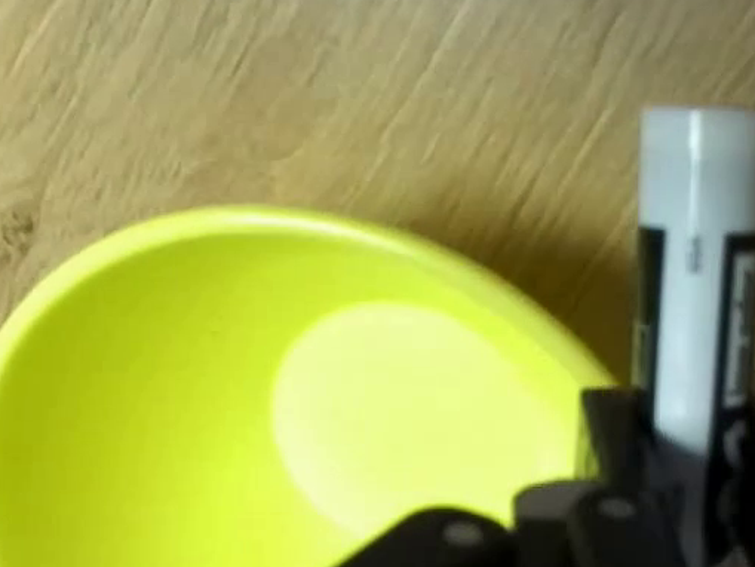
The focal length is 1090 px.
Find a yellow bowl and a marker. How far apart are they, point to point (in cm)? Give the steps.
Yellow bowl: pixel (272, 377), depth ≈ 31.0 cm
Marker: pixel (700, 143), depth ≈ 14.5 cm
Offset across the image ≈ 9.3 cm
Depth offset = 31.0 - 14.5 = 16.5 cm
Distance = √(offset across the image² + depth offset²) = √(9.3² + 16.5²) = 18.9 cm
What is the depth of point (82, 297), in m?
0.234
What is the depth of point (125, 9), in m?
0.283
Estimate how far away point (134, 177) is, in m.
0.302
